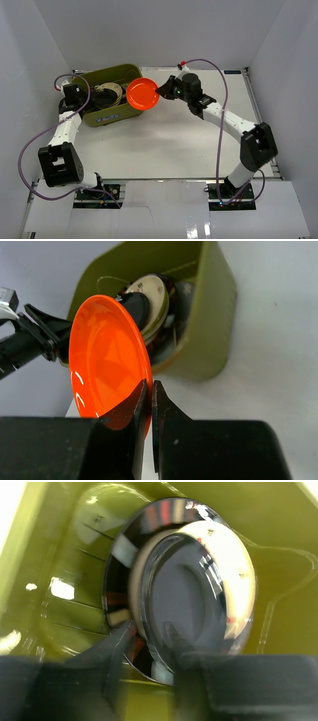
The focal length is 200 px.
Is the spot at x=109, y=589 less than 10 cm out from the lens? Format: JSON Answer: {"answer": false}
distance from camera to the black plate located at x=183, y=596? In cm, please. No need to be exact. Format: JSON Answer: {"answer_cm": 21}
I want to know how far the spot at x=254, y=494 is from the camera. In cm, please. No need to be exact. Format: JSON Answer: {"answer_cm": 23}
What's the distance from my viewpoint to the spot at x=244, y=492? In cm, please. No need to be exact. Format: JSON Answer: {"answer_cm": 23}
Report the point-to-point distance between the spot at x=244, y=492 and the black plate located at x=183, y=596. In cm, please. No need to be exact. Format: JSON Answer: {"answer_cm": 15}
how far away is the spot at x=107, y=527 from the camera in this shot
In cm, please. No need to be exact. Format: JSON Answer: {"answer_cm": 26}
